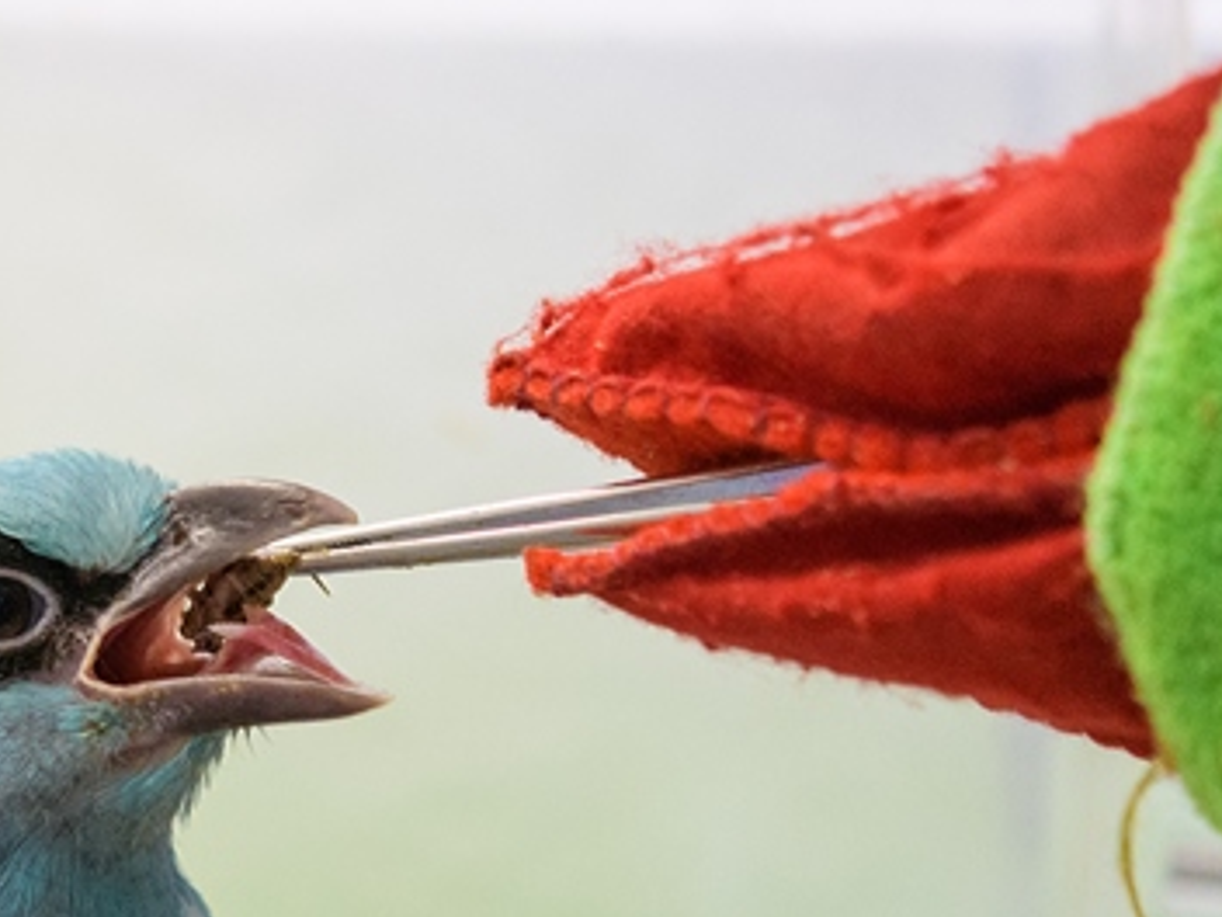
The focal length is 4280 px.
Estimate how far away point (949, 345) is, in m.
0.35
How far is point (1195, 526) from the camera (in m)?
0.33
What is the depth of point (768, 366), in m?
0.36
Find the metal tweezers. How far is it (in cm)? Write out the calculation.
Position in the image: (529, 519)
Opposite edges: (272, 560), (814, 463)
Size in the image = sqrt((814 - 272)^2 + (560 - 463)^2) = 551 px
Physical size: about 4.8 cm
Depth = focal length * physical size / size in the image = 4280 * 4.8 / 551 = 37.3 cm
